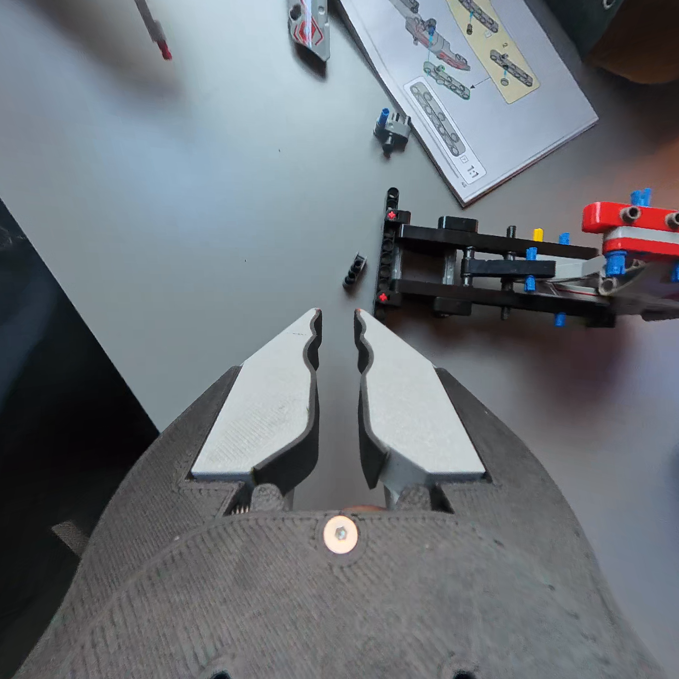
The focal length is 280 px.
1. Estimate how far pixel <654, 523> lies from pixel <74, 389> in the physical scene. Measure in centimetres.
~43.2 cm
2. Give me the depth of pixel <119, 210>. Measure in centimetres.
It's roughly 16.6 cm from the lens.
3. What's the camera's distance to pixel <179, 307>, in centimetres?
It's about 16.7 cm away.
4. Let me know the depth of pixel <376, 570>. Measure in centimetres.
It's about 4.6 cm away.
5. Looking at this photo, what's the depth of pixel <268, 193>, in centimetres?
Roughly 17.7 cm.
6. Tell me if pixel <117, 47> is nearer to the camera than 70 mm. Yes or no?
No
